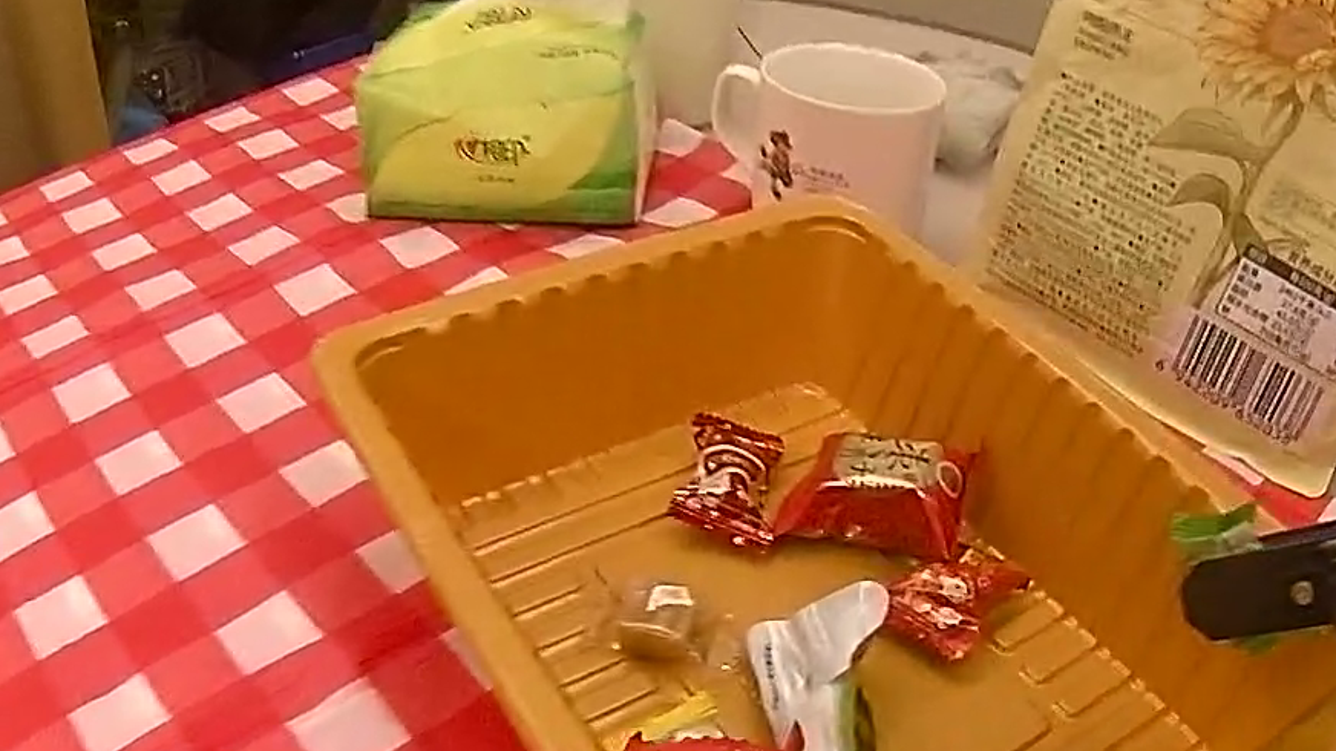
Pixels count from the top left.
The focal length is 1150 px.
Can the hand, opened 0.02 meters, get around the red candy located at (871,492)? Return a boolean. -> false
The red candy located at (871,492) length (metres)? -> 0.053
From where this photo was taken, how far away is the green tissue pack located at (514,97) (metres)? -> 0.483
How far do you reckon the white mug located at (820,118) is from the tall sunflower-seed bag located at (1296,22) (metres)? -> 0.202
